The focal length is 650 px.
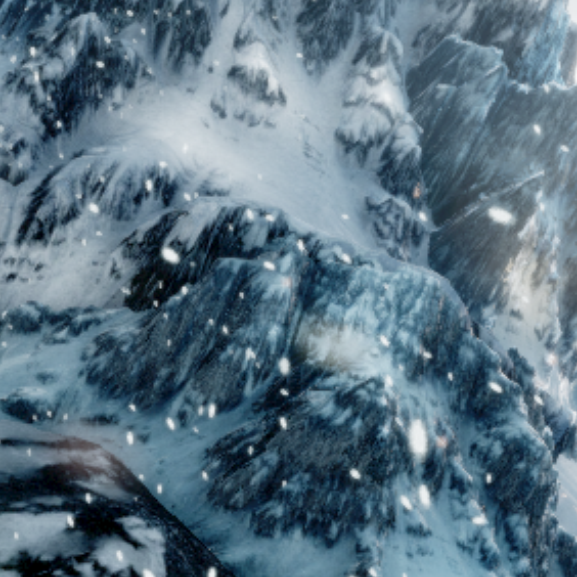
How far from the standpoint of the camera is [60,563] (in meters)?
6.67

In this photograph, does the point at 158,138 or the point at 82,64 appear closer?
the point at 82,64

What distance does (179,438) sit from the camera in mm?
11379

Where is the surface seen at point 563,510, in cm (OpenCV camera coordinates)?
(805, 660, 1920)

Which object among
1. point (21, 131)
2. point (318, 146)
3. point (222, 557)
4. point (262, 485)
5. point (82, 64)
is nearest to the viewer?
point (222, 557)

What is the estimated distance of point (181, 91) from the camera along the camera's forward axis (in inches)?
893

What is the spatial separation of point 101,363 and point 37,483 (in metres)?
3.97

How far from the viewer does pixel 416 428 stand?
12.2m

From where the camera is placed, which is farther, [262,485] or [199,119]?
[199,119]

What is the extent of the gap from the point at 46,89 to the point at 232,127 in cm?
759

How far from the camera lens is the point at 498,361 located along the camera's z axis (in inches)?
562

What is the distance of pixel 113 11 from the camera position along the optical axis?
2208 cm

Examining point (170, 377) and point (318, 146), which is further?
point (318, 146)

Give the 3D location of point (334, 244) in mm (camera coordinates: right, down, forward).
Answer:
(919, -836, 14253)

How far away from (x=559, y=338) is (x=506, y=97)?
407 inches

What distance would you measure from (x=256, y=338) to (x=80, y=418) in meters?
3.60

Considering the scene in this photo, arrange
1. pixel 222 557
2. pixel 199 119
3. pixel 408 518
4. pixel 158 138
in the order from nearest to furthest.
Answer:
pixel 222 557 < pixel 408 518 < pixel 158 138 < pixel 199 119

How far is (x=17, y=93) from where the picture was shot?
16100mm

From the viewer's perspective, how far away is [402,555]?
1024 centimetres

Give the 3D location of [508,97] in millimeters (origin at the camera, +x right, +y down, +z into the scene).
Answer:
(9004, -7668, 29833)

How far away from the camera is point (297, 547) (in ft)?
31.5

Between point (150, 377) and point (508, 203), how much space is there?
1806 centimetres

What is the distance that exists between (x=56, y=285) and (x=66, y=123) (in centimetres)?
517
